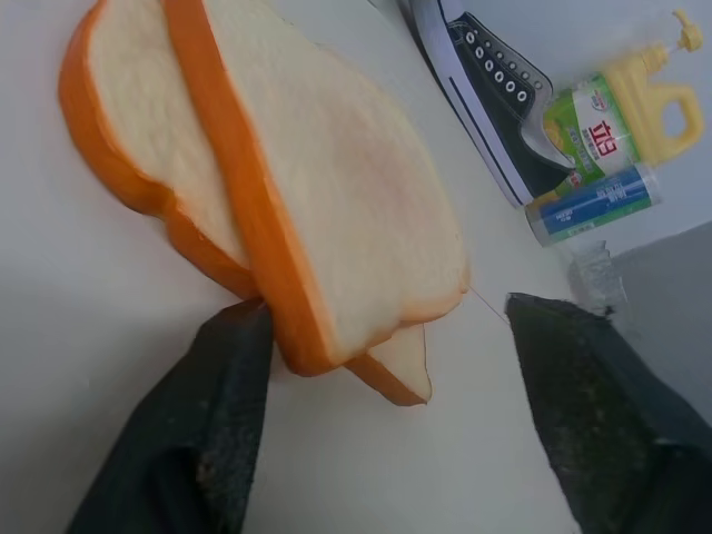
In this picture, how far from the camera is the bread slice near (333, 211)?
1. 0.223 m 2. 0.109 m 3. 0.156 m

2

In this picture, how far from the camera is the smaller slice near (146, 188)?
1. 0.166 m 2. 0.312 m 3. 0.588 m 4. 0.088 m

4

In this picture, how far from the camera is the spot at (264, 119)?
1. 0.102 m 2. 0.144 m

1

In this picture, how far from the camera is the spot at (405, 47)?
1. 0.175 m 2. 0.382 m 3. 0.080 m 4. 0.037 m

2

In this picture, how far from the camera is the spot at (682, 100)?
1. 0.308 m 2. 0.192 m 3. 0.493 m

3

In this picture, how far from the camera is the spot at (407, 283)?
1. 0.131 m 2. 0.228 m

1

